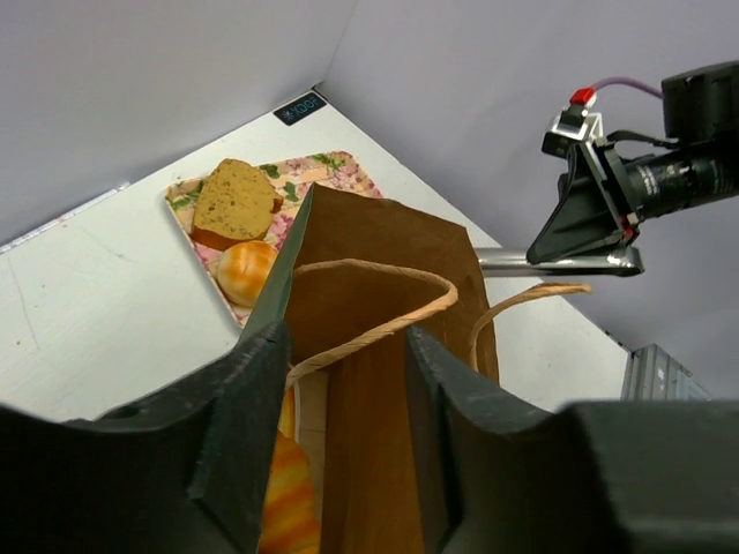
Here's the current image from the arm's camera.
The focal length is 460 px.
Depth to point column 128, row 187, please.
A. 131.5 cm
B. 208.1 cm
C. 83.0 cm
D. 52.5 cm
D.
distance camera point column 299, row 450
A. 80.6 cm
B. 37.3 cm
B.
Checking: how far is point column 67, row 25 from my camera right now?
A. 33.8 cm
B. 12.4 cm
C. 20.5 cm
A.
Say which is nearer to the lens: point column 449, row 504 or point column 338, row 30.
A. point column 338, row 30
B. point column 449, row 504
B.
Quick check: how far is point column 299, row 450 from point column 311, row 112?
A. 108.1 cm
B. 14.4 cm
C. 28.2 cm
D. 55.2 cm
D.
